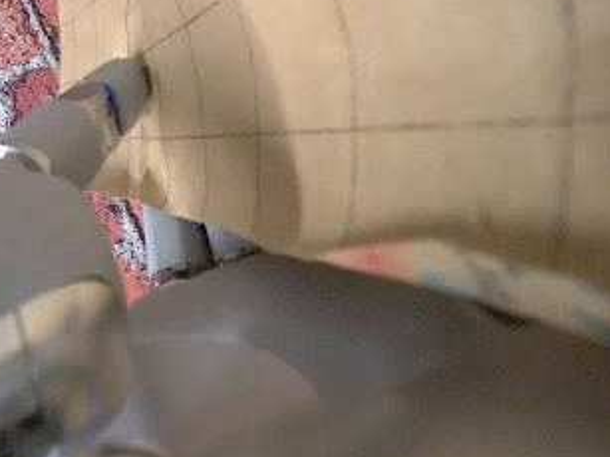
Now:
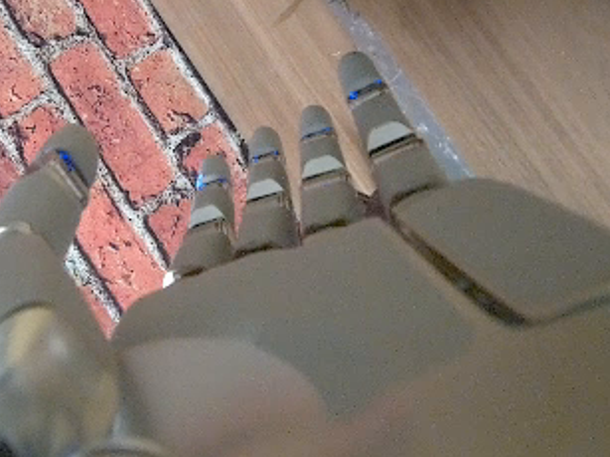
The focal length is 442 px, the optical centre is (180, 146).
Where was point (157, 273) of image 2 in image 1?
hidden
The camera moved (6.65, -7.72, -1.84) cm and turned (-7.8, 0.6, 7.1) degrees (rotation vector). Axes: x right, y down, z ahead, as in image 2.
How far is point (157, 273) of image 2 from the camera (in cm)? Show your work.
Same point in image 1: hidden, so can't triangulate
Depth by eye ~ 47.3 cm
